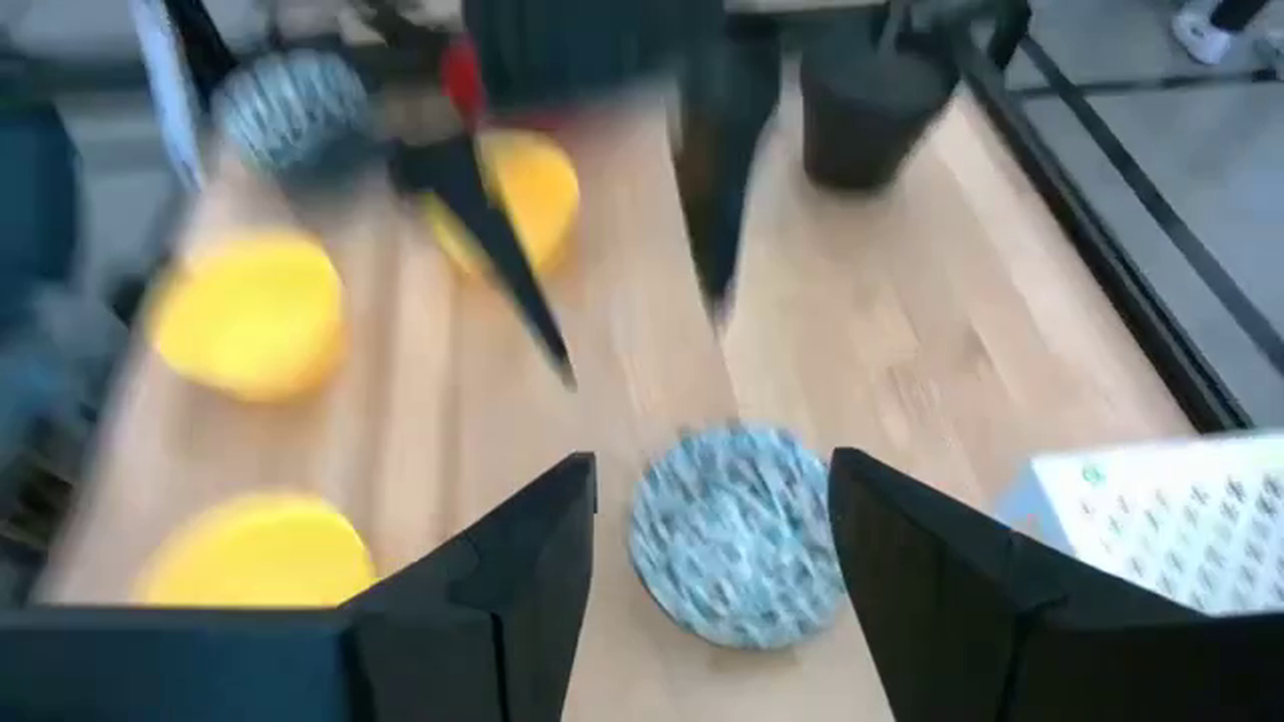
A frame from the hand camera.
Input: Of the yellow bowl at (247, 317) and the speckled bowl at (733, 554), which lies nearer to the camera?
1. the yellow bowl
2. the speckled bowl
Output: 2. the speckled bowl
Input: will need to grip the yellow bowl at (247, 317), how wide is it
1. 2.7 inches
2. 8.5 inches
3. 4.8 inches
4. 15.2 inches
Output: 3. 4.8 inches
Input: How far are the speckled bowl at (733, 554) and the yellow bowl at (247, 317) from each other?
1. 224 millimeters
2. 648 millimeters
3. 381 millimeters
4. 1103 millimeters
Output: 3. 381 millimeters
